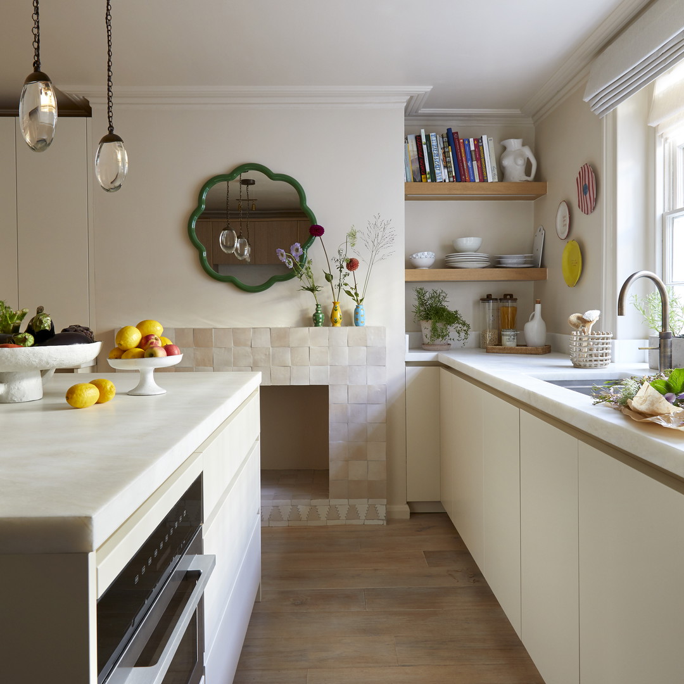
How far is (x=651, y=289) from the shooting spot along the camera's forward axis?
2586 millimetres

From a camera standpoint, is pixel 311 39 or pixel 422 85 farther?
pixel 422 85

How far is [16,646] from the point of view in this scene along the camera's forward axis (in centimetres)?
60

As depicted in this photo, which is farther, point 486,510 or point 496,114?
point 496,114

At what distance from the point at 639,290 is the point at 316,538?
6.51 ft

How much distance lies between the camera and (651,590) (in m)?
1.02

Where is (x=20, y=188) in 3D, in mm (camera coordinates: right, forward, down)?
(-1776, 3145, -849)

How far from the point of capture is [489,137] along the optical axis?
3.64 m

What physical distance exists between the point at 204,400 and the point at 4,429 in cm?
51

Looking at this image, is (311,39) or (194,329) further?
(194,329)

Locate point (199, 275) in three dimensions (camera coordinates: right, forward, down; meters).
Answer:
(-0.80, 3.20, -0.38)

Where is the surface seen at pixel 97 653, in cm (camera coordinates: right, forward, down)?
(-29, 67, 37)

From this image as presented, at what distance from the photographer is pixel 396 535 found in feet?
9.76

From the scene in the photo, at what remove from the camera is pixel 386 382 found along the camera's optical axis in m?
3.18

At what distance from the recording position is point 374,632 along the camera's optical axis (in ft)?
6.75

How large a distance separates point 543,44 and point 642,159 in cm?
71

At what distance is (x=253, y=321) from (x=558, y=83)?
2.10m

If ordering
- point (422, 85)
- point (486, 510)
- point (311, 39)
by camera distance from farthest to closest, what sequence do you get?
point (422, 85), point (311, 39), point (486, 510)

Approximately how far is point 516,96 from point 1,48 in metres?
2.67

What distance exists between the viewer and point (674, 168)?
100 inches

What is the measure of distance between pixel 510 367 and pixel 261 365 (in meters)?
1.35

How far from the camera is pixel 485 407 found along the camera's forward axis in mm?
2182

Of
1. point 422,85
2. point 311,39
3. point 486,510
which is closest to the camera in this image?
point 486,510
